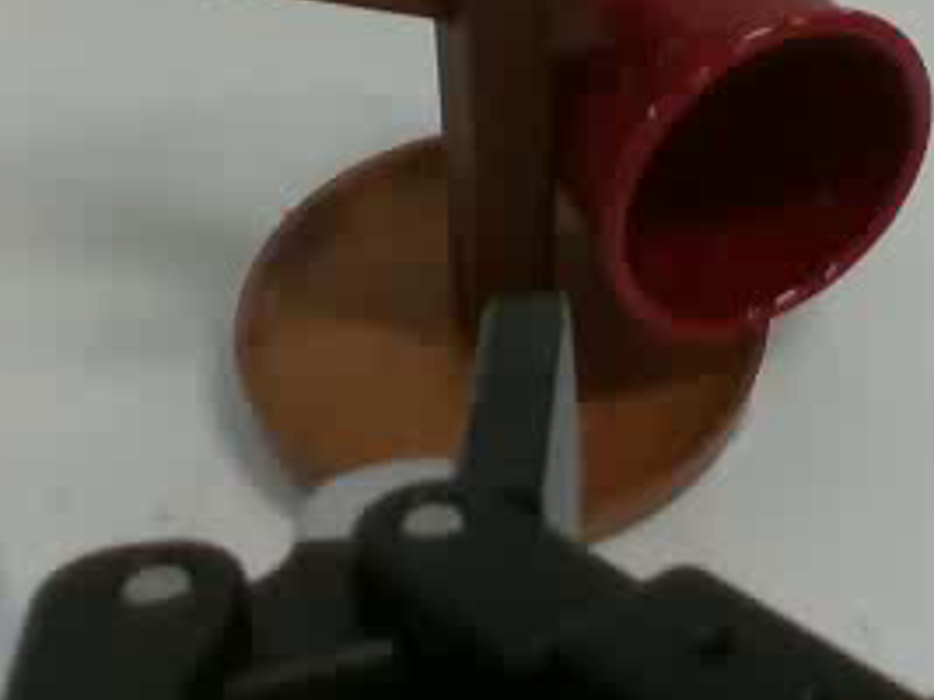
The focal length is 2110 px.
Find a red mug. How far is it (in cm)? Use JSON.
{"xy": [746, 113], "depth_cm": 60.3}
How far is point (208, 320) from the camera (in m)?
0.614
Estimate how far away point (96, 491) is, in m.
0.569
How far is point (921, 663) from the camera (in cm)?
53.9
